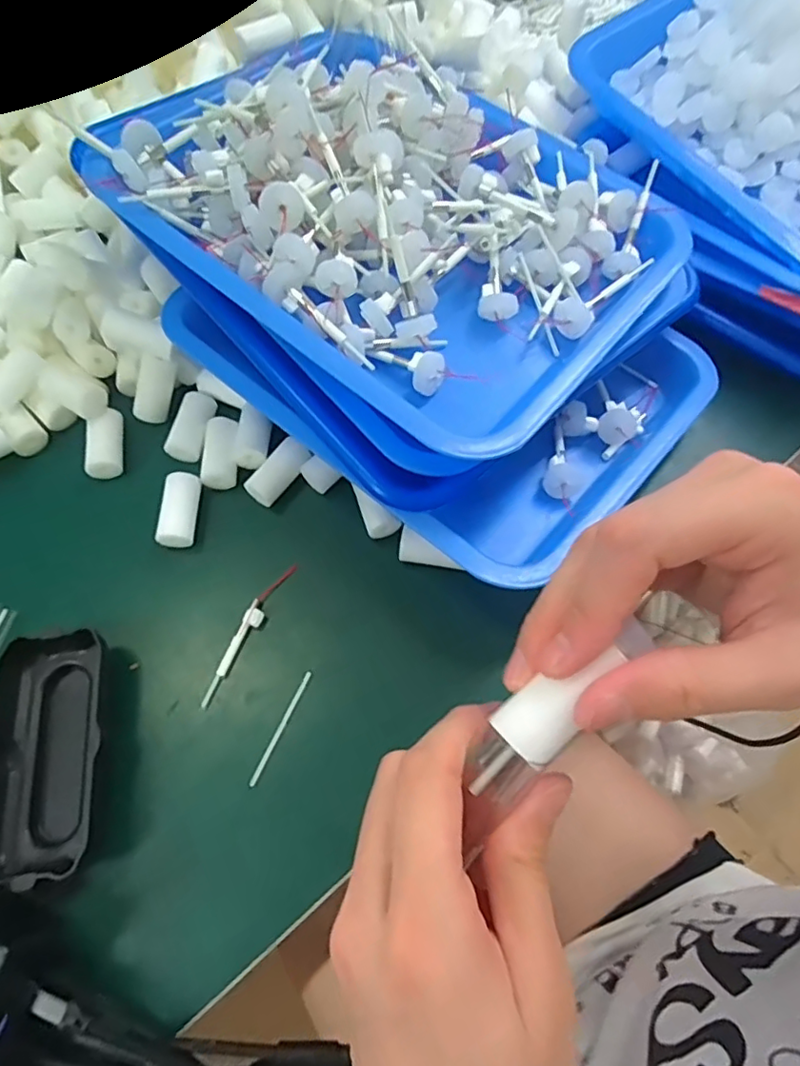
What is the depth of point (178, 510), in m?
0.332
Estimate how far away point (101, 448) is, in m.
0.352
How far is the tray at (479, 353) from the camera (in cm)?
31.6
